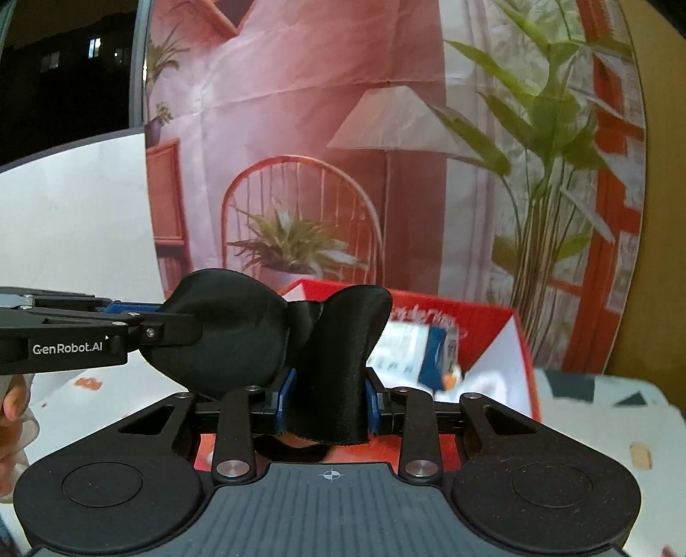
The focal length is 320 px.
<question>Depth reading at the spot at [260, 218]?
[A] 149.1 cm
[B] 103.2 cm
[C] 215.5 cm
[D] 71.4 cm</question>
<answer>[D] 71.4 cm</answer>
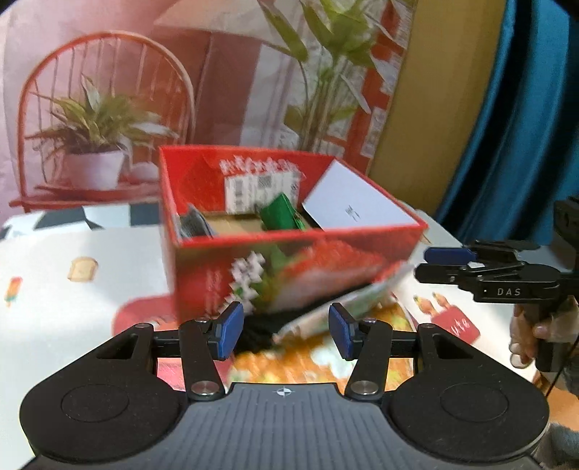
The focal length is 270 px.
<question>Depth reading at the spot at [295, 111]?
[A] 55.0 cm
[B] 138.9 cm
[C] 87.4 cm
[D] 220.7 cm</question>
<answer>[A] 55.0 cm</answer>
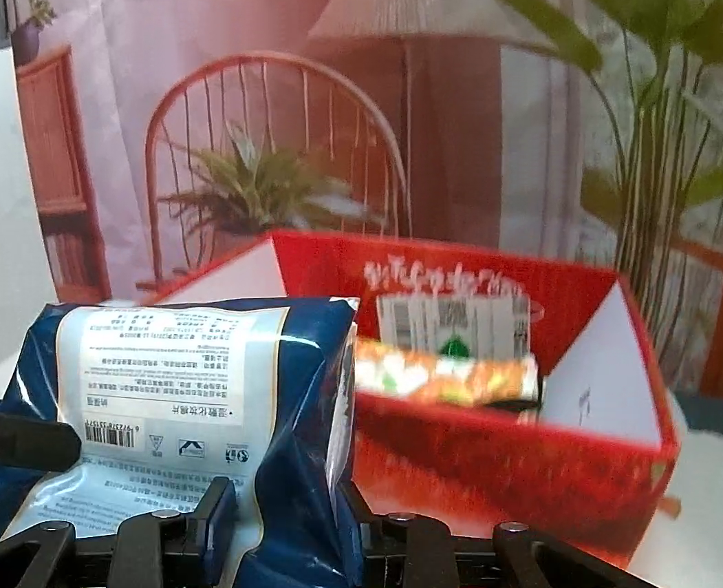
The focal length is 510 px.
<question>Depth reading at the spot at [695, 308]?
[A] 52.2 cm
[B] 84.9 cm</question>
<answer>[A] 52.2 cm</answer>
